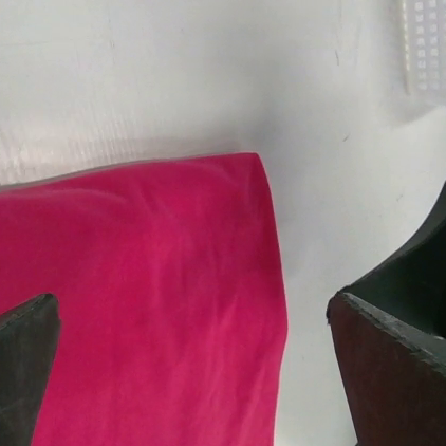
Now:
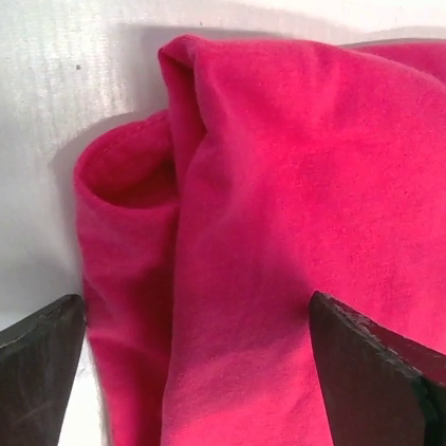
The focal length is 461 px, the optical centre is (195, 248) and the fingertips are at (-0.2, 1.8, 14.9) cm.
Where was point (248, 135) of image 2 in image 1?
out of view
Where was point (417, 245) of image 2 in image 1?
[139, 314]
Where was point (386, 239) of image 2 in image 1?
[109, 314]
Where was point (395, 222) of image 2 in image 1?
[117, 300]
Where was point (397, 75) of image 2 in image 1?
[82, 199]
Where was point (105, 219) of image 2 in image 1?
out of view
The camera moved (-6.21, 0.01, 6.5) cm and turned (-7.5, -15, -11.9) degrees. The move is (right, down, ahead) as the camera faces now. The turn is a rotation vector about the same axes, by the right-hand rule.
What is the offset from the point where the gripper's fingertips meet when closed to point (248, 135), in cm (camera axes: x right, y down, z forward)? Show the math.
Match in image 1: out of view, so can't triangulate
Depth ≈ 13.0 cm
Right of the camera = (x - centre x) * depth / focal length = (248 - 195) * 13.0 / 461 = 1.5 cm
Down from the camera = (y - centre y) * depth / focal length = (135 - 248) * 13.0 / 461 = -3.2 cm
From the fingertips = (right, down, depth) - fingertips = (1.5, -3.2, 13.0) - (-0.2, 1.8, 14.9) = (1.7, -5.0, -1.9) cm
Is that point where the fingertips would close? no
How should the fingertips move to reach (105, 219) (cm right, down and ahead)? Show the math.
Match in image 1: out of view, so can't triangulate
Depth ≈ 13.0 cm
Right of the camera = (x - centre x) * depth / focal length = (105 - 195) * 13.0 / 461 = -2.5 cm
Down from the camera = (y - centre y) * depth / focal length = (219 - 248) * 13.0 / 461 = -0.8 cm
From the fingertips = (right, down, depth) - fingertips = (-2.5, -0.8, 13.0) - (-0.2, 1.8, 14.9) = (-2.3, -2.6, -1.9) cm
Is that point where the fingertips would close? no
